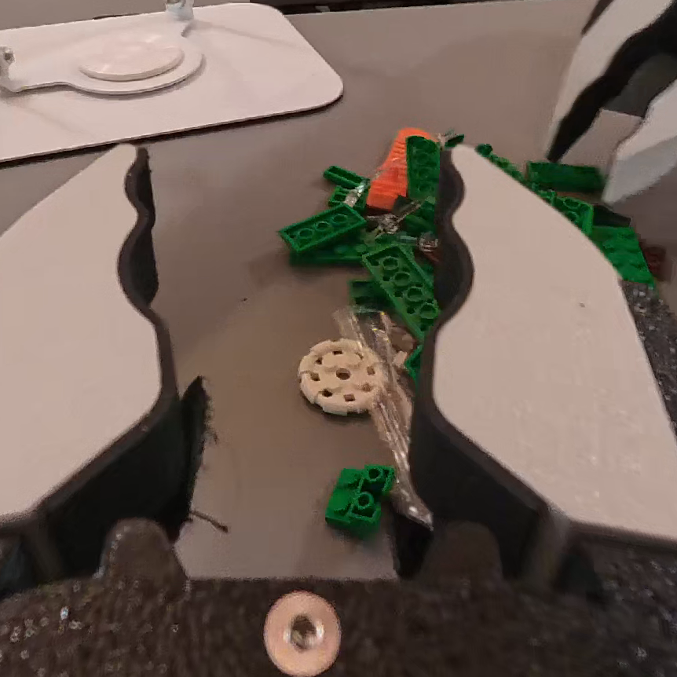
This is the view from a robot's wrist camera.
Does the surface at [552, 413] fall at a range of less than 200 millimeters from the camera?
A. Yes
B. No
A
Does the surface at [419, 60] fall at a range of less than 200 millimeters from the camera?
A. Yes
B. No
B
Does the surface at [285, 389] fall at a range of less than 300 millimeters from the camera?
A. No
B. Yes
B
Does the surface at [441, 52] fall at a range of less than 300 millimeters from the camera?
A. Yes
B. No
B
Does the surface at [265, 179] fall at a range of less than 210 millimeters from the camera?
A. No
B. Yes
A
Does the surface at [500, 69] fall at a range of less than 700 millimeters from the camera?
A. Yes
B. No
A
